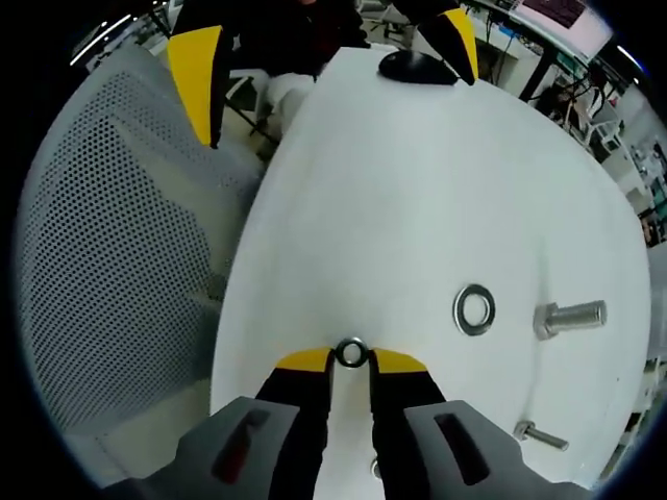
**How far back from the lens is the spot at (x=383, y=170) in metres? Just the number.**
0.155

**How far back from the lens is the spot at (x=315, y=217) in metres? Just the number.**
0.144

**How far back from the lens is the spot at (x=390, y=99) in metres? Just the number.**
0.183

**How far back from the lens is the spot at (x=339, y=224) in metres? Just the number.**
0.142

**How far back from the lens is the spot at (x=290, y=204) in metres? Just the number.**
0.147

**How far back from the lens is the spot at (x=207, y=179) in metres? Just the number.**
0.123

